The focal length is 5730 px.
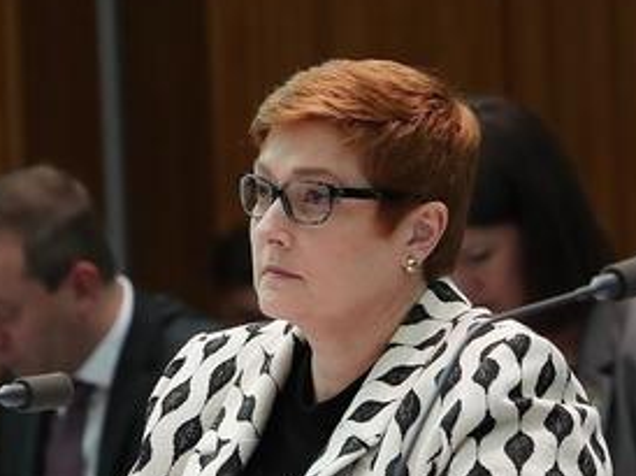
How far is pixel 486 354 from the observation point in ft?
21.9

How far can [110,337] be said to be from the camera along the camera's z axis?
1251cm

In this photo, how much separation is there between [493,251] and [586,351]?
0.30 m

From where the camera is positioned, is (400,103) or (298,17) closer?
(400,103)

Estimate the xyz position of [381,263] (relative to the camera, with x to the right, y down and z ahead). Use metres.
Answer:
(0.08, 0.03, 7.03)

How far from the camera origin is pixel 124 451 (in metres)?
11.8

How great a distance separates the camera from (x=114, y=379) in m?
12.3

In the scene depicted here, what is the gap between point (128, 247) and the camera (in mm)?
15611

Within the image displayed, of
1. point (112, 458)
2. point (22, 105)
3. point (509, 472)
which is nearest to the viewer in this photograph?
point (509, 472)

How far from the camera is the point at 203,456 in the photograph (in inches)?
285

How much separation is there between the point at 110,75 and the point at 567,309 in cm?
568

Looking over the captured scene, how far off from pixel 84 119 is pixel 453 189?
27.1 feet

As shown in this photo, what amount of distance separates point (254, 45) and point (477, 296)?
6.22 metres

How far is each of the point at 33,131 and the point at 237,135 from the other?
0.78 metres

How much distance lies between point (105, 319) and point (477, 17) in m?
4.34

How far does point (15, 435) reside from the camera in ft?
40.6

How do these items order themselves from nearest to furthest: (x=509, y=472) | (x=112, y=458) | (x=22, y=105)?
(x=509, y=472) → (x=112, y=458) → (x=22, y=105)

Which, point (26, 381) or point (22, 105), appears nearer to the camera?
point (26, 381)

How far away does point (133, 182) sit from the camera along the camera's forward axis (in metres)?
15.6

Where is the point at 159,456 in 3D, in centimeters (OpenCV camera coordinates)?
(-20, 28, 733)

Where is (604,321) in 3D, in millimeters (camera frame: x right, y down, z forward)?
(511, 149, 10217)

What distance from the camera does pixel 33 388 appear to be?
6.57 meters

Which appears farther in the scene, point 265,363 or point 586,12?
point 586,12
